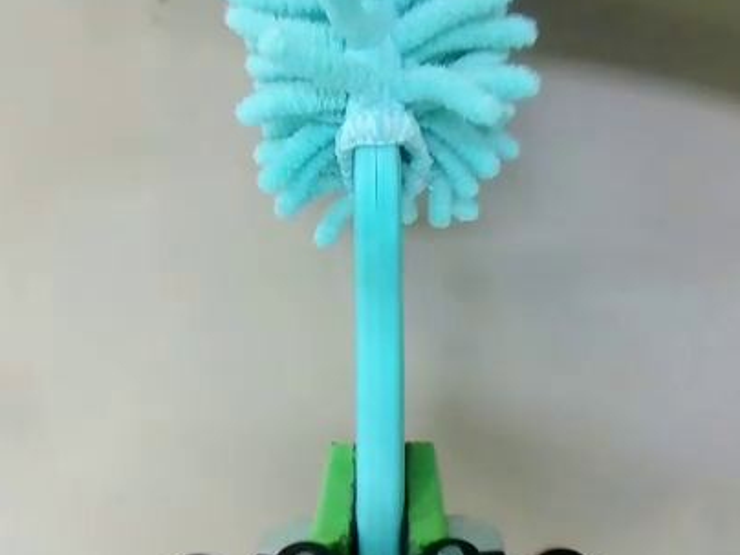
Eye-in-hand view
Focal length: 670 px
The distance between the lens and the teal duster at column 381, row 365 is 0.120m.
The distance between the lens and the spot at column 13, row 272 is 0.324m.
The distance between the lens and the spot at column 315, row 30 is 0.125m.
The distance between the lens and the spot at column 88, row 396 is 0.303m.
